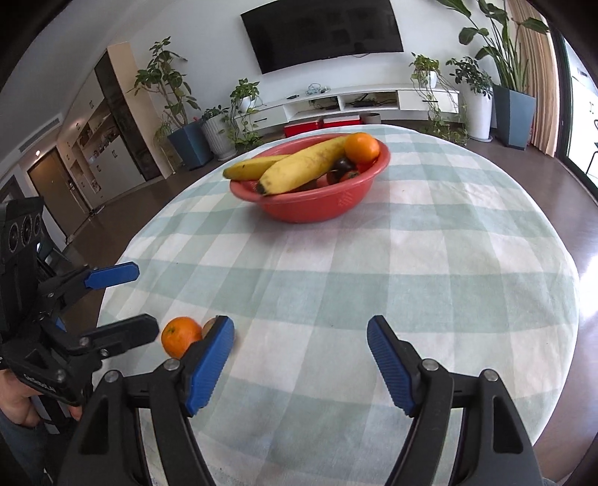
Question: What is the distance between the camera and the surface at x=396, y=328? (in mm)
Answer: 145 mm

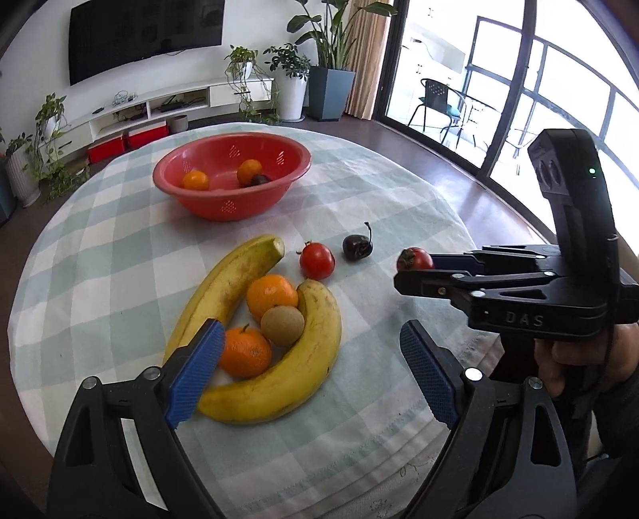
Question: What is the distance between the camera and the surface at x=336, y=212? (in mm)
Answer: 302 mm

